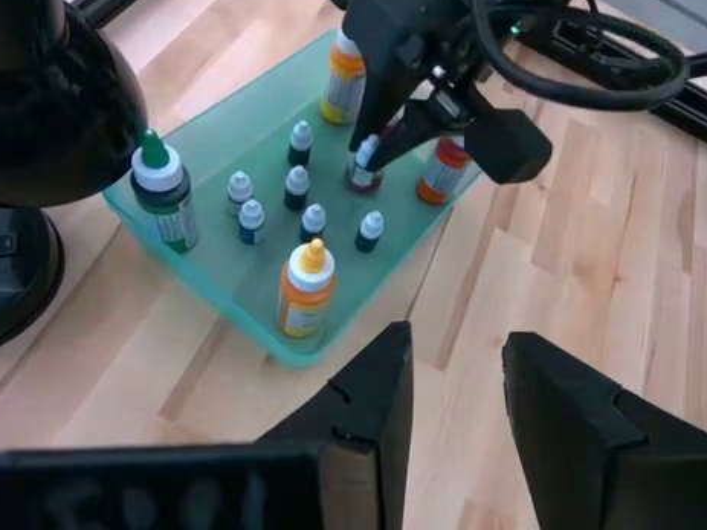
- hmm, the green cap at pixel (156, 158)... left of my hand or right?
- I'm going with left.
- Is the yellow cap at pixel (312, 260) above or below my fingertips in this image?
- In the image, the yellow cap at pixel (312, 260) is above the fingertips.
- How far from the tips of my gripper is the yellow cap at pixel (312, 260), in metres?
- The yellow cap at pixel (312, 260) is 0.197 m away.
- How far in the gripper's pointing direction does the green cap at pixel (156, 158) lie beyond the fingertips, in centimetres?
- 19.8 cm forward.
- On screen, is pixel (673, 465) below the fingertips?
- Yes.
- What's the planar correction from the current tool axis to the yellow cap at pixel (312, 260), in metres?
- The in-plane displacement from the gripper axis to the yellow cap at pixel (312, 260) amounts to 0.074 m left and 0.044 m down.
